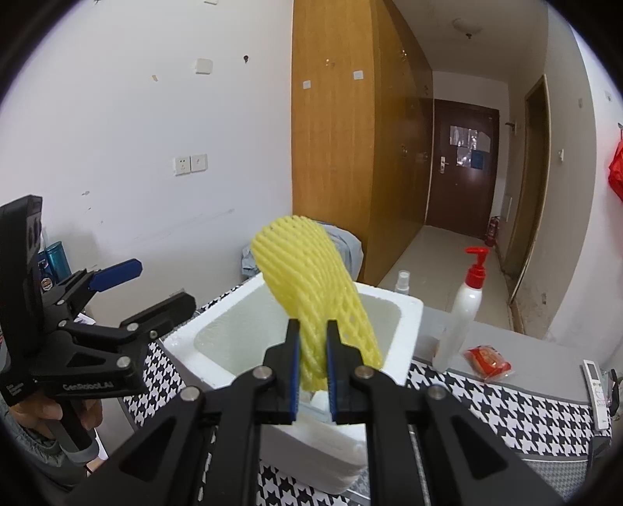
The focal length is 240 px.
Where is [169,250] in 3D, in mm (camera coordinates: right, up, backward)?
(-682, 69, -996)

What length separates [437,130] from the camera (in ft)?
9.064

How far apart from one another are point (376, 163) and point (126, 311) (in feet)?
5.039

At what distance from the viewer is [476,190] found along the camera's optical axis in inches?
109.04

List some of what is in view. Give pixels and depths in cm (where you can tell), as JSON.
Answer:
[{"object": "small spray bottle", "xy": [402, 281], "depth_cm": 33.7}, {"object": "red snack packet", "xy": [486, 360], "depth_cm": 28.7}, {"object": "yellow foam net sleeve", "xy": [311, 280]}, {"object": "remote", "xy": [595, 385]}]

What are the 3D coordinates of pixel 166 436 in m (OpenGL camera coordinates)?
(-0.042, -0.050, -0.046)

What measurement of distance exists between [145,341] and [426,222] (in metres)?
3.902

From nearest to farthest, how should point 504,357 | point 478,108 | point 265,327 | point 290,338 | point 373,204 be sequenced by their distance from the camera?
point 290,338, point 265,327, point 504,357, point 373,204, point 478,108

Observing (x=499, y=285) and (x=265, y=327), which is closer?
(x=265, y=327)

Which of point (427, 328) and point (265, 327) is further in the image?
point (427, 328)

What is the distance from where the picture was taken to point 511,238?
1.906 meters

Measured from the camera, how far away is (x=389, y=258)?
6.657 ft

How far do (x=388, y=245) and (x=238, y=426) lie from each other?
195.7 cm

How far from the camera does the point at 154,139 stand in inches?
29.84

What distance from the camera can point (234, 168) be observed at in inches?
46.14

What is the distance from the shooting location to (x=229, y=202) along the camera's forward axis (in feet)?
3.991

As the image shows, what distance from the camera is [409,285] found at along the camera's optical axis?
1.912 meters
